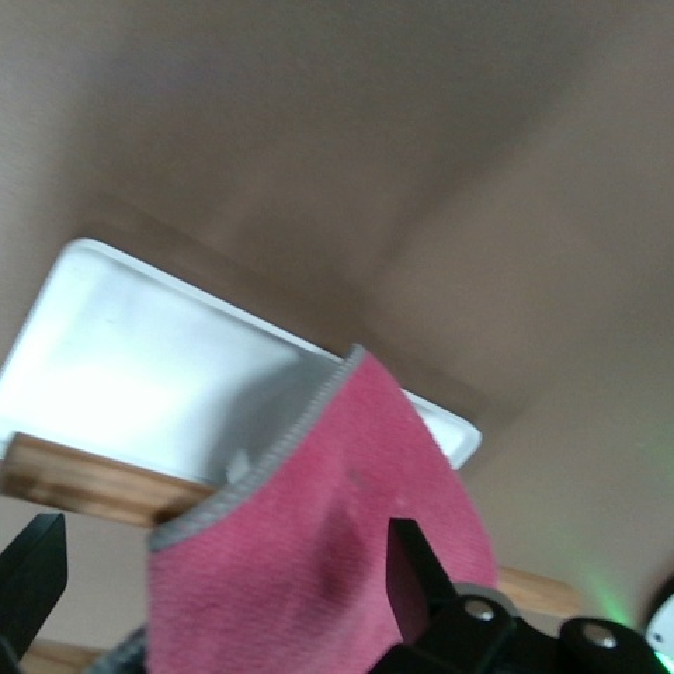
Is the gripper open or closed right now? The gripper is open, with its fingers apart.
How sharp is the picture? A bit soft and grainy
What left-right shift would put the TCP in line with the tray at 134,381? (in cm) left by 4.6
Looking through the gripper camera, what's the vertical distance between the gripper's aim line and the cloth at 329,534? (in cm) up by 0.7
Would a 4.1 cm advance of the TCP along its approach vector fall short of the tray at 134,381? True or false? True.
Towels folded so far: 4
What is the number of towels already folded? 4 towels
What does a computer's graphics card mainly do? It produces the images that are shown on the screen.
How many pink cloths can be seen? There is one pink cloth.
